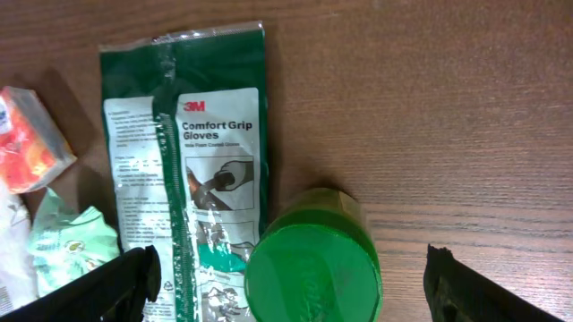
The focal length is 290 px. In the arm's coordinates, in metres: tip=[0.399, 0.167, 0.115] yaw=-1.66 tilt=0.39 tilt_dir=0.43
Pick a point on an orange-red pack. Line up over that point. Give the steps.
Orange-red pack: at (37, 156)
Going straight down, the gripper lands at: (301, 228)
Gap right in the image ~ -0.221 m
Gap up in the image ~ 0.024 m
Image right, in the arm's axes = (cos(yaw), sin(yaw)) = (cos(-1.66), sin(-1.66)) = (-0.089, -0.996)
Image up, in the arm's axes = (-sin(yaw), cos(yaw)) = (0.996, -0.089)
Move = gap right * image right + gap up * image up = -0.221 * (-0.089, -0.996) + 0.024 * (0.996, -0.089) = (0.044, 0.218) m
New position = tip + move = (0.399, 0.167) + (0.044, 0.218) = (0.443, 0.385) m
Distance to move = sqrt(0.044**2 + 0.218**2) = 0.222 m
Lined up to begin with (within 0.02 m)? 0.222 >= 0.02, so no
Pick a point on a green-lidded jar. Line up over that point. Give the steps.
Green-lidded jar: at (313, 278)
Going straight down, the gripper lands at: (301, 228)
Gap right in the image ~ 0.006 m
Gap up in the image ~ -0.024 m
Image right, in the arm's axes = (cos(yaw), sin(yaw)) = (cos(-1.66), sin(-1.66)) = (-0.089, -0.996)
Image up, in the arm's axes = (-sin(yaw), cos(yaw)) = (0.996, -0.089)
Move = gap right * image right + gap up * image up = 0.006 * (-0.089, -0.996) + (-0.024) * (0.996, -0.089) = (-0.024, -0.004) m
New position = tip + move = (0.399, 0.167) + (-0.024, -0.004) = (0.375, 0.163) m
Distance to move = sqrt((-0.024)**2 + (-0.004)**2) = 0.024 m
Lined up to begin with (within 0.02 m)? 0.024 >= 0.02, so no
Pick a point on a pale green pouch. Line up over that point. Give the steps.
Pale green pouch: at (72, 241)
Going straight down, the gripper lands at: (301, 228)
Gap right in the image ~ -0.172 m
Gap up in the image ~ -0.035 m
Image right, in the arm's axes = (cos(yaw), sin(yaw)) = (cos(-1.66), sin(-1.66)) = (-0.089, -0.996)
Image up, in the arm's axes = (-sin(yaw), cos(yaw)) = (0.996, -0.089)
Move = gap right * image right + gap up * image up = -0.172 * (-0.089, -0.996) + (-0.035) * (0.996, -0.089) = (-0.020, 0.174) m
New position = tip + move = (0.399, 0.167) + (-0.020, 0.174) = (0.379, 0.341) m
Distance to move = sqrt((-0.020)**2 + 0.174**2) = 0.175 m
Lined up to begin with (within 0.02 m)? 0.175 >= 0.02, so no
